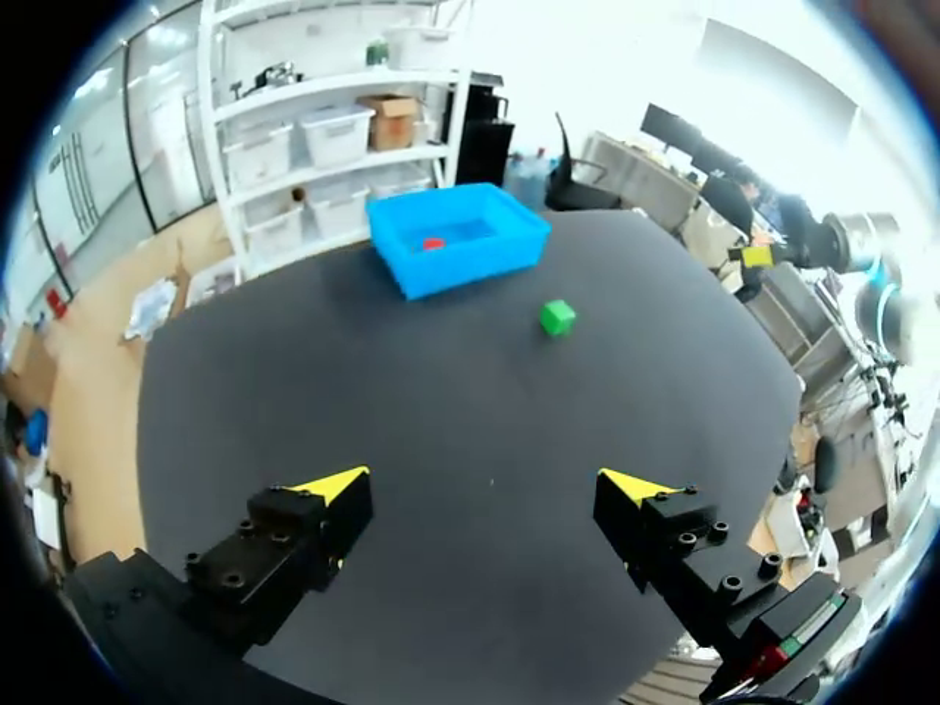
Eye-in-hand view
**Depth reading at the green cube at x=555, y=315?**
About 14.7 inches.

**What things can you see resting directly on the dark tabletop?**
A blue bin and a green cube.

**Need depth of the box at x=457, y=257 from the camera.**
About 14.5 inches.

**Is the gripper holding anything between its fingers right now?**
No, it's empty.

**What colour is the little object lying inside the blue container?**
Red.

